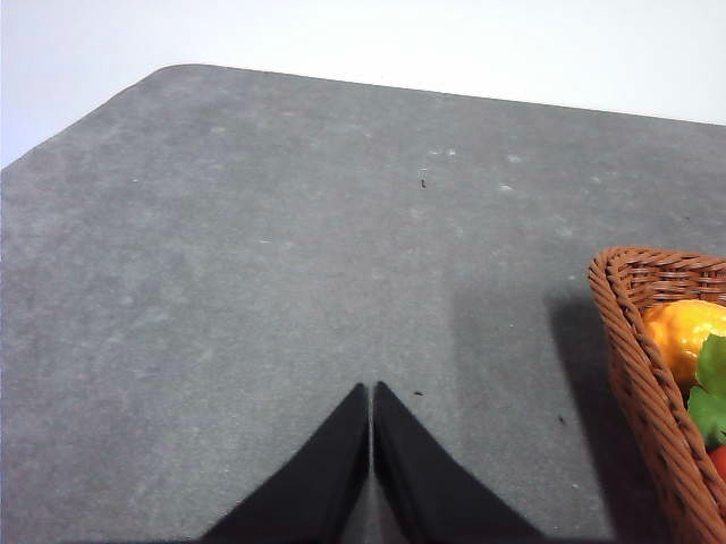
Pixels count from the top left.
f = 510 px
Q: What's nearer the camera in this picture, point column 568, row 154 or point column 497, row 410?
A: point column 497, row 410
Q: Which of point column 16, row 266 and point column 349, row 137 is at the greater distance from the camera?
A: point column 349, row 137
Q: How far are point column 349, row 137 and point column 432, row 281 from each other in inches? Just the number.
A: 10.1
